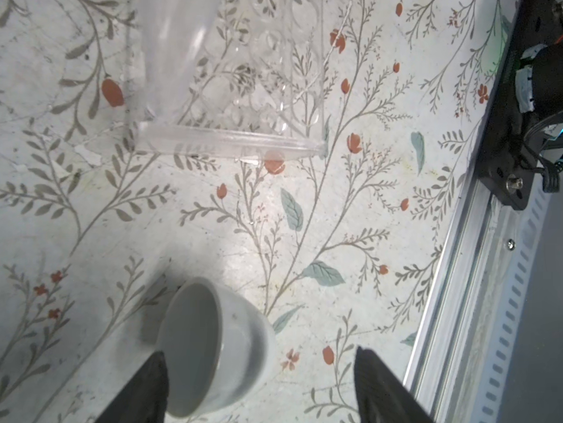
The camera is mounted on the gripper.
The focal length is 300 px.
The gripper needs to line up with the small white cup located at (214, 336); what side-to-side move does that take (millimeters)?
Left: 15 millimeters.
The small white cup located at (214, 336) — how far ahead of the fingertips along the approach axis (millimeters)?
Approx. 10 millimeters.
